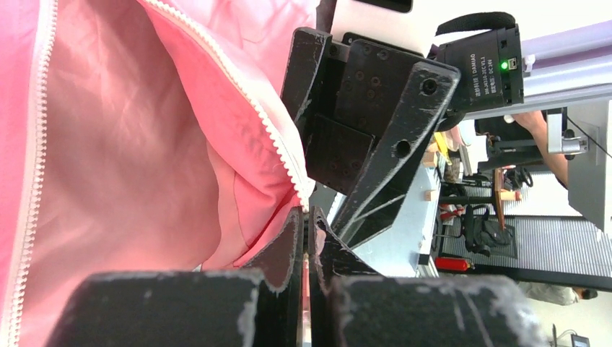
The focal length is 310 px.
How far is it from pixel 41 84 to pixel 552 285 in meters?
4.449

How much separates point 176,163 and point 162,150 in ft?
0.047

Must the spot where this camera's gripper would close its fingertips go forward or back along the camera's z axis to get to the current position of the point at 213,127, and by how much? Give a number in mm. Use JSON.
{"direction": "forward", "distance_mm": 35}

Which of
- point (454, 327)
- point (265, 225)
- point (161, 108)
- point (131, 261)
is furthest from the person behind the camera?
point (161, 108)

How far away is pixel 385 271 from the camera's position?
588mm

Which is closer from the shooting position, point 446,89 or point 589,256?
point 446,89

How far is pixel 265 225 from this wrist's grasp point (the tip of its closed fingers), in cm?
3.7

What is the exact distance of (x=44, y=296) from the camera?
0.169 metres

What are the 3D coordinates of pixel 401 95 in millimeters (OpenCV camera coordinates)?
(46, -40, 158)

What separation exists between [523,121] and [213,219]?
123.3cm

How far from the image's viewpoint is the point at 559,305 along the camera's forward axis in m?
3.399

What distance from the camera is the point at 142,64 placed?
22.6 cm

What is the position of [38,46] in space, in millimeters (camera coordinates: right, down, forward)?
(-145, -68, 164)

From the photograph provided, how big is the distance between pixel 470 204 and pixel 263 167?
14.004 feet

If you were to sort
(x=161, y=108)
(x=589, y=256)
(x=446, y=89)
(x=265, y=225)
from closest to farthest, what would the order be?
(x=446, y=89) → (x=265, y=225) → (x=161, y=108) → (x=589, y=256)

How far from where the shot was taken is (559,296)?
3397 millimetres

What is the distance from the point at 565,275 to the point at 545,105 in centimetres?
381.4

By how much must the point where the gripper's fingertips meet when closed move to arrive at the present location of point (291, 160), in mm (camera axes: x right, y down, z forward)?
(-7, -25, 0)

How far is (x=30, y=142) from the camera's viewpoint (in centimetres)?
15.9

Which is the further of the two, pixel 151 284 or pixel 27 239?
pixel 27 239

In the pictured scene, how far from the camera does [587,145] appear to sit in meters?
0.787

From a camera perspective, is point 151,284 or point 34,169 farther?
point 34,169

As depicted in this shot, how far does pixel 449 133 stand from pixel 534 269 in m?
3.650

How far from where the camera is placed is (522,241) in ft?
12.188

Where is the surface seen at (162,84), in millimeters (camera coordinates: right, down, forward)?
(-114, -68, 237)

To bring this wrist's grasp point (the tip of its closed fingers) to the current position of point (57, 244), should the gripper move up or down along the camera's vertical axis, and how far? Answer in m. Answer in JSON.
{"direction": "down", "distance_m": 0.022}

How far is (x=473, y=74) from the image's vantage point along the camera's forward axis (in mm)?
214
